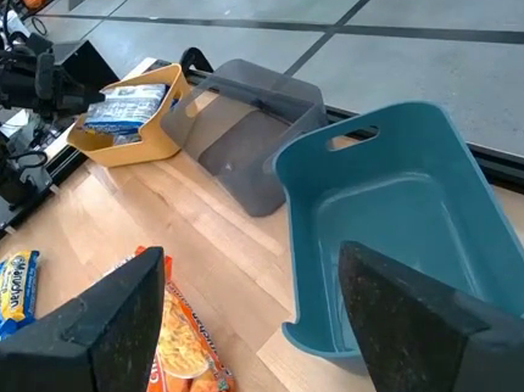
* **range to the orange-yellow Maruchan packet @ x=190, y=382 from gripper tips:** 24.9cm
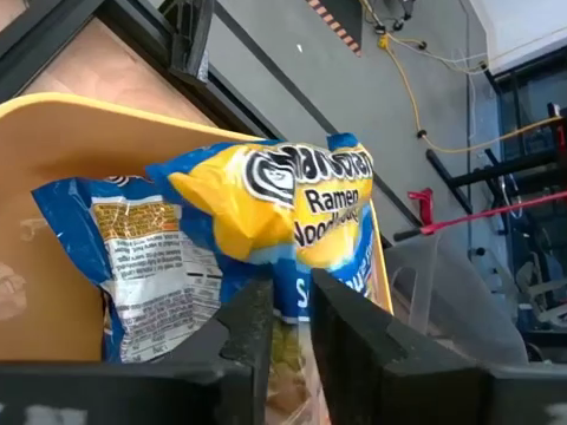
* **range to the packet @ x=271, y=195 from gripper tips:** 2.6cm
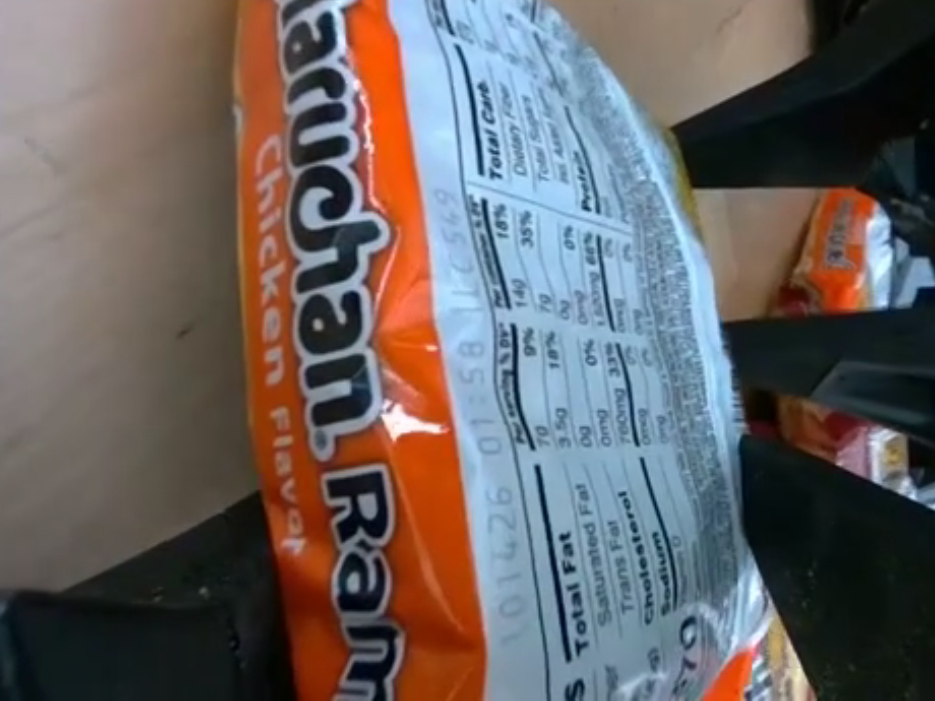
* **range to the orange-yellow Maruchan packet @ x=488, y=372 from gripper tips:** 4.5cm
